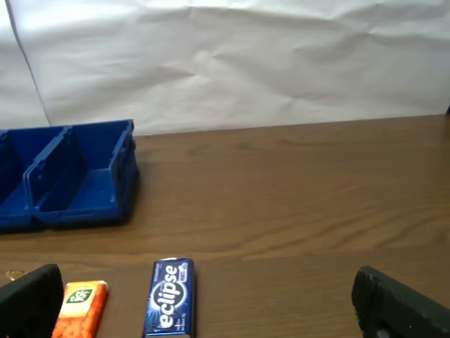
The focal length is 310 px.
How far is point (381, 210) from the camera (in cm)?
38.1
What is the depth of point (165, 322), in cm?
24.1
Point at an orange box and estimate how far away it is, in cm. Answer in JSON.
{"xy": [85, 294], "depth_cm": 27.6}
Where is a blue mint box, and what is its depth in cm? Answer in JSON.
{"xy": [171, 299], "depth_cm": 25.8}
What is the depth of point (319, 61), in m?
0.553
